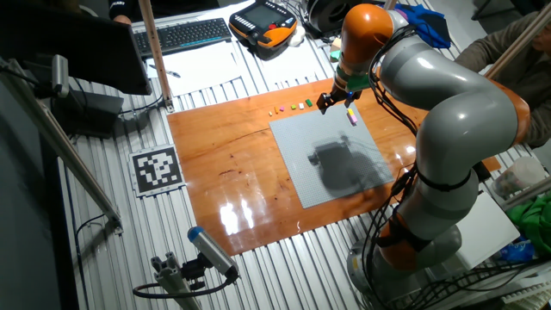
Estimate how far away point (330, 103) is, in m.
1.265
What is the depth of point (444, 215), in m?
0.849
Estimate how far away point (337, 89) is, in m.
1.201
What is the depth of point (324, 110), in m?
1.304
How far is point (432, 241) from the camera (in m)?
0.902
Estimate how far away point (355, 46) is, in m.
0.989
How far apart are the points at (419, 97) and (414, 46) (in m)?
0.116
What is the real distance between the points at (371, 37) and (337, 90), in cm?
27.2
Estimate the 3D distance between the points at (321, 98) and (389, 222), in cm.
46.9
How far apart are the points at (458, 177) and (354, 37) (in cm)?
43.1
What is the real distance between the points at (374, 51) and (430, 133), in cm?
35.0
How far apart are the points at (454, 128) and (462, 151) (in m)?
0.044
